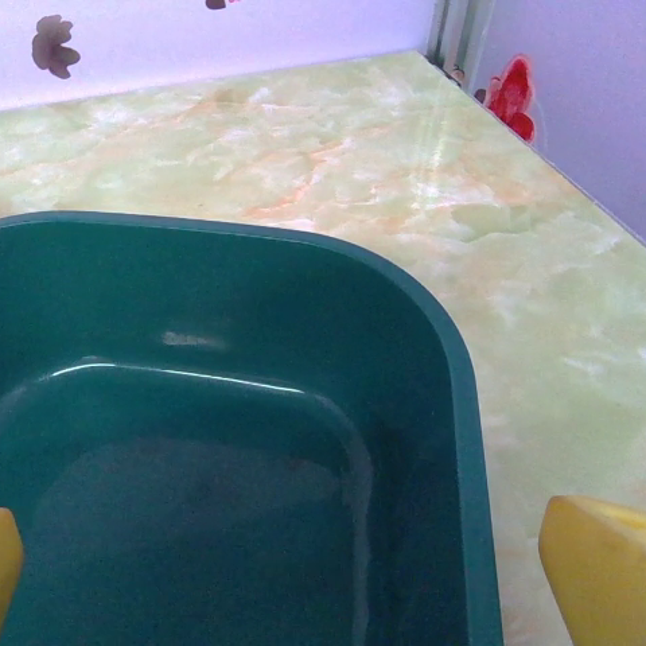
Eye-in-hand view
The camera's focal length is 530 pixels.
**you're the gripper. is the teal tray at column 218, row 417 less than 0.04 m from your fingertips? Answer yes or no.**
no

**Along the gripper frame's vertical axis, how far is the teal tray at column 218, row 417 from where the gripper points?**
down: 0.034 m

